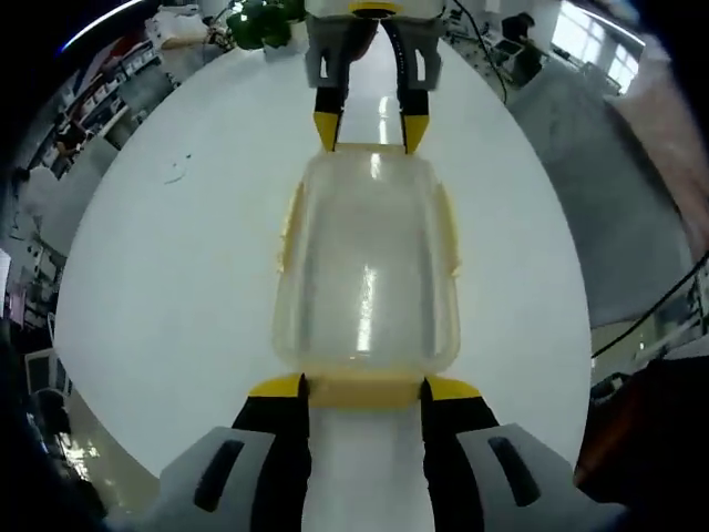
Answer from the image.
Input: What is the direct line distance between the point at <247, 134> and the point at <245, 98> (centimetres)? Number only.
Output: 18
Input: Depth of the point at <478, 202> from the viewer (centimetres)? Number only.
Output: 23
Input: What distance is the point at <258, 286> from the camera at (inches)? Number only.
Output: 8
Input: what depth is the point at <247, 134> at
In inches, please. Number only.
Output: 12
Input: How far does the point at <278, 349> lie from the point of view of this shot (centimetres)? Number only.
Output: 18
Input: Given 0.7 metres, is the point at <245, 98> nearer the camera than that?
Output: yes
